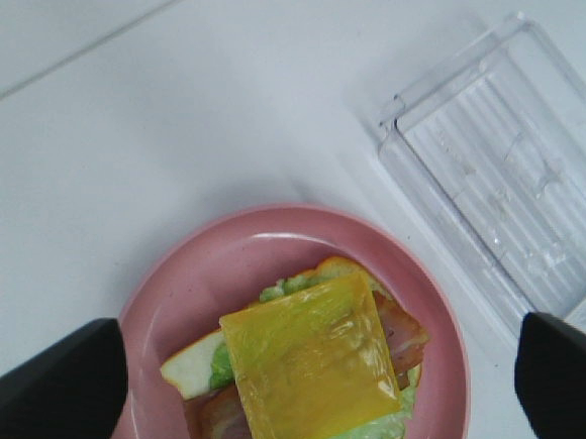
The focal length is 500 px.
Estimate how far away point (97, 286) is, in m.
0.303
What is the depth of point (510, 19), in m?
0.339
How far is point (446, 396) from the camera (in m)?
0.318
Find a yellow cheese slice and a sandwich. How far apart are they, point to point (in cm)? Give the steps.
Yellow cheese slice: at (308, 350), depth ≈ 28.9 cm
Sandwich: at (297, 391), depth ≈ 28.2 cm
Gap in the image plane ≈ 2.2 cm
Depth gap = 28.9 - 28.2 = 0.7 cm
Total distance = √(gap in the image plane² + depth gap²) = √(2.2² + 0.7²) = 2.3 cm
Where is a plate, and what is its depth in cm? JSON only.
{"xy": [218, 269], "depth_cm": 31.4}
